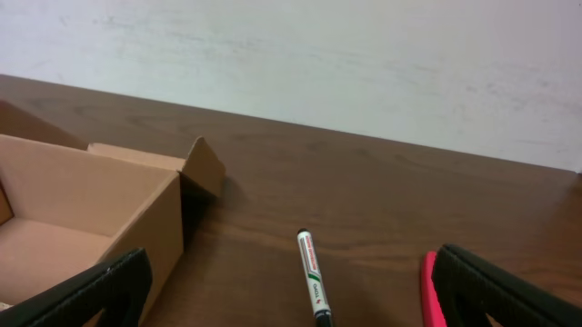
Of pixel x=214, y=104 and pixel x=459, y=189, the one with the larger depth is pixel x=214, y=104.
Of pixel x=191, y=53 and pixel x=312, y=209, the one with the larger depth is pixel x=191, y=53.
Of pixel x=56, y=250 and pixel x=242, y=84, the one with the larger depth is pixel x=242, y=84.
